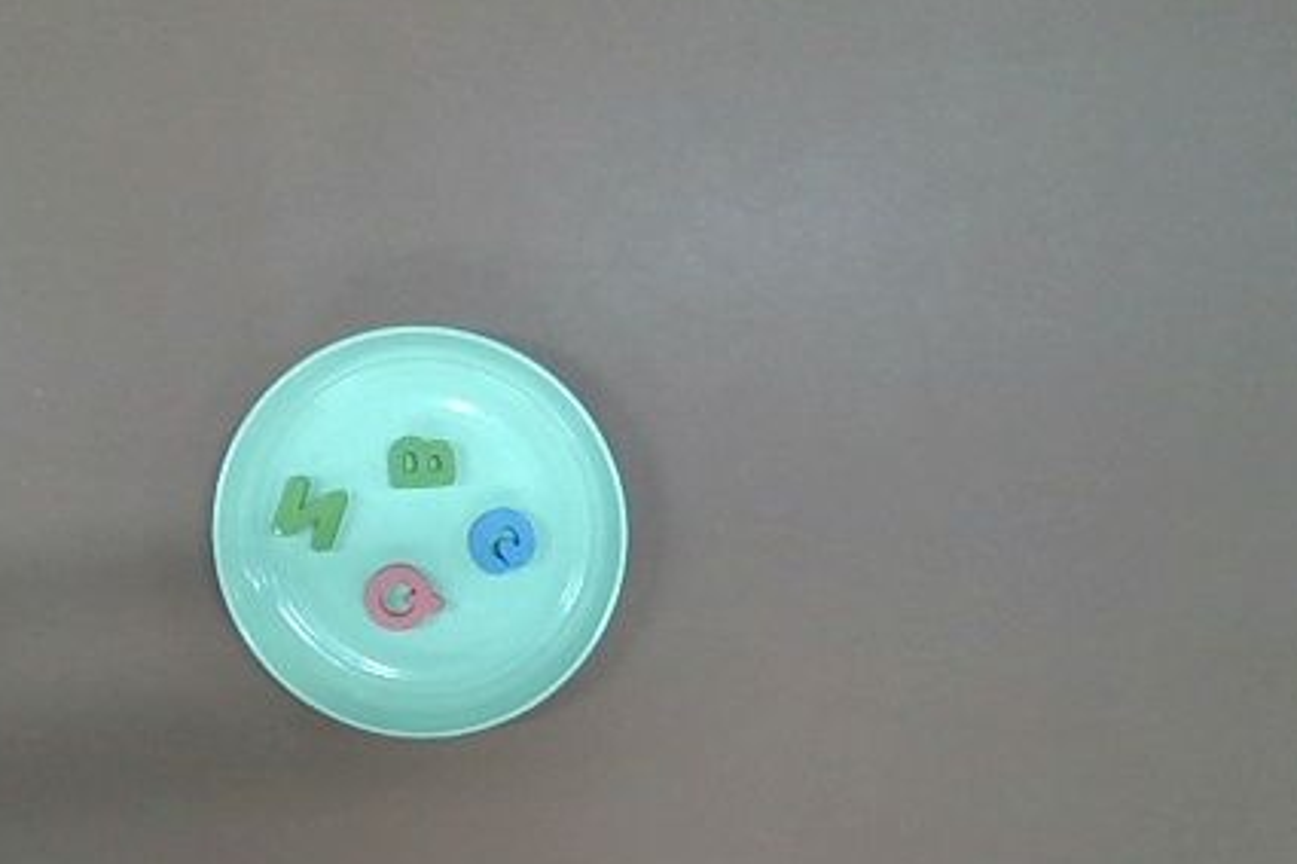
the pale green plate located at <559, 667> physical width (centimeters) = 19.9
